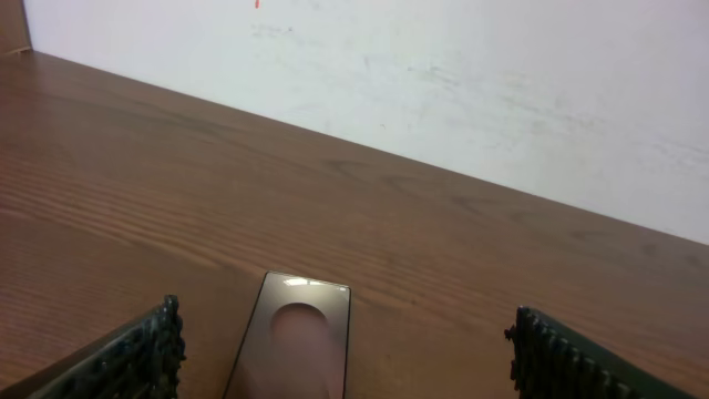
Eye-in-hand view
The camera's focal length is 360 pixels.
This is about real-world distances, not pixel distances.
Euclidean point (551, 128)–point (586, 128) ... 5.8 cm
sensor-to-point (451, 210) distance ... 51.7 cm
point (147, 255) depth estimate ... 29.9 cm
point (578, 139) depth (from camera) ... 60.1 cm
